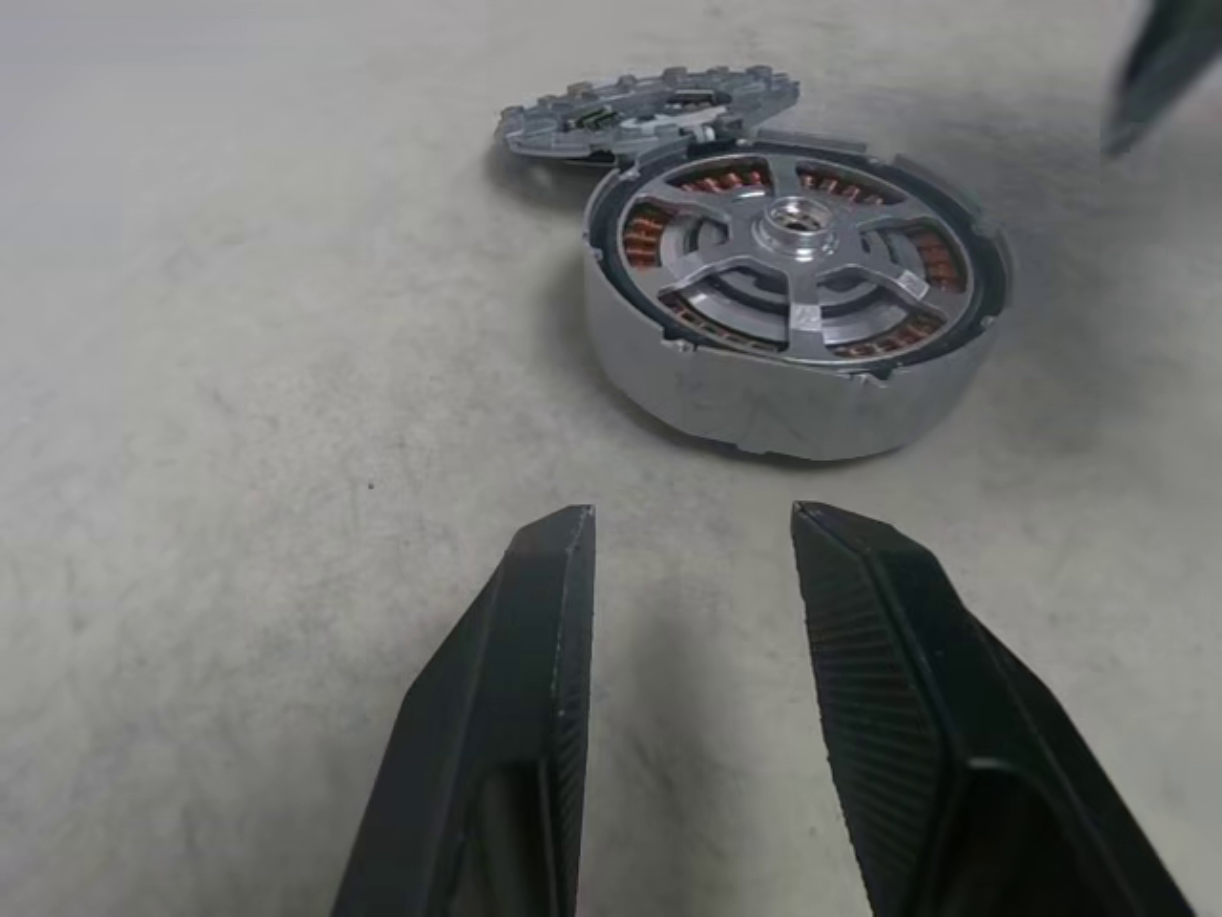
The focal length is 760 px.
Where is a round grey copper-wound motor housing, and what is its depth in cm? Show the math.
Pixel: (795, 295)
Endpoints: (584, 269), (995, 321)
Size in pixels = √((995 − 584)² + (321 − 269)²) = 414 px
Real size ≈ 8.2 cm
Depth = focal length × real size / size in pixels = 760 × 8.2 / 414 = 15.1 cm
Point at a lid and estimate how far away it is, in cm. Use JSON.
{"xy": [631, 115], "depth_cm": 20.8}
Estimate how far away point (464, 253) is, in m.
0.195
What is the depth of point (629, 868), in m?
0.103
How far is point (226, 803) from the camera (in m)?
0.109
